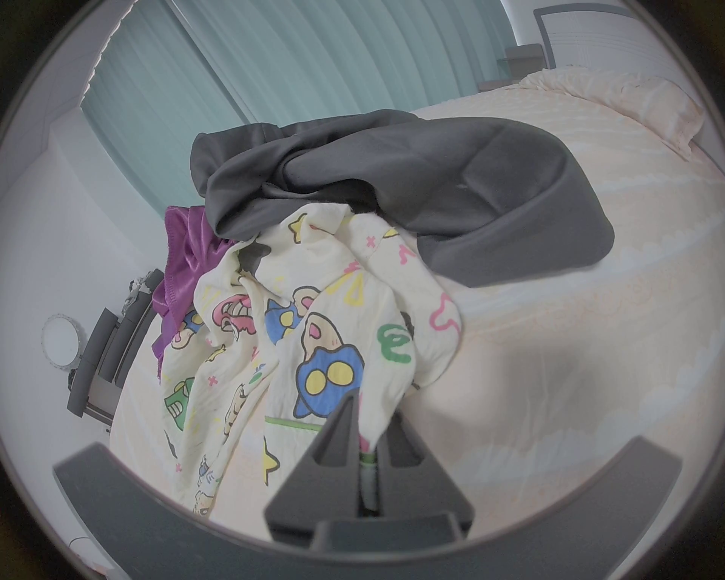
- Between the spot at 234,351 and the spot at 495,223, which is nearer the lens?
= spot at 495,223
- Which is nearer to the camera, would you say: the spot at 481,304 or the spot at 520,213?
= spot at 520,213
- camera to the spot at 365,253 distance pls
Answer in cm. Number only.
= 10.2
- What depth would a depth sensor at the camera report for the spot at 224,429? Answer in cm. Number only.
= 10.0
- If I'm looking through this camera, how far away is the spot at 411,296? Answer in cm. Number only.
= 8.6
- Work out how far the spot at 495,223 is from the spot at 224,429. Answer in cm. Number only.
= 20.2
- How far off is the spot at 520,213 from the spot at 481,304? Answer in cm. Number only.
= 4.5
